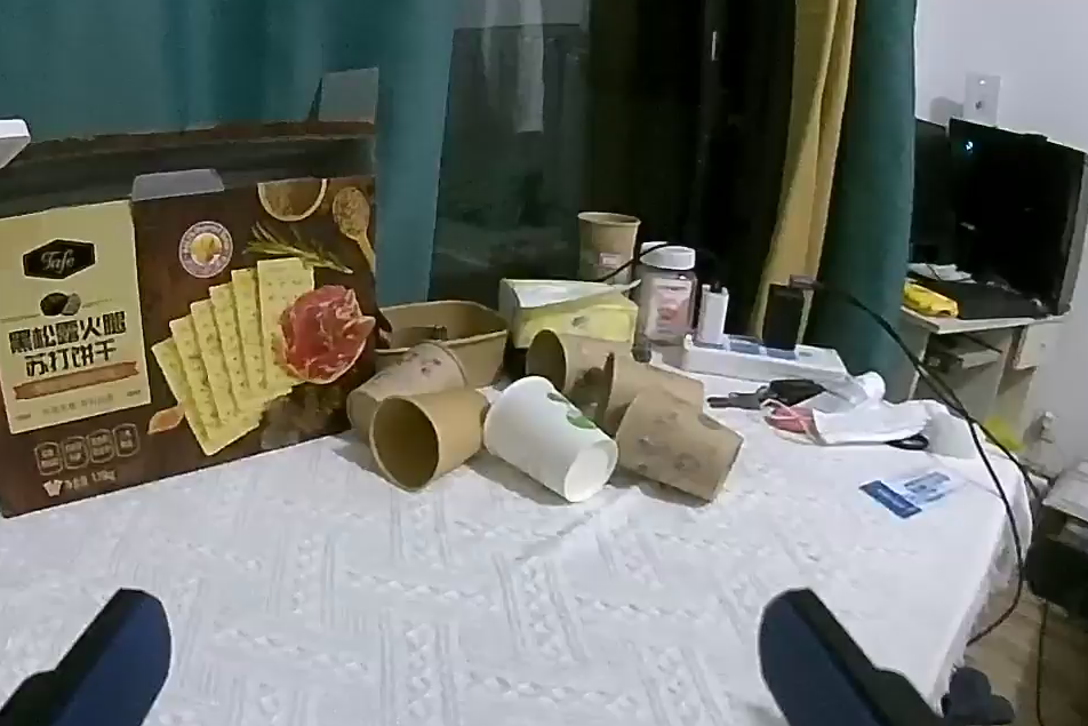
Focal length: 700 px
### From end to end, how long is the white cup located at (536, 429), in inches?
4.0

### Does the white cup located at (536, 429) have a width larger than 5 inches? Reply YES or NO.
NO

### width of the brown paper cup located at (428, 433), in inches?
3.3

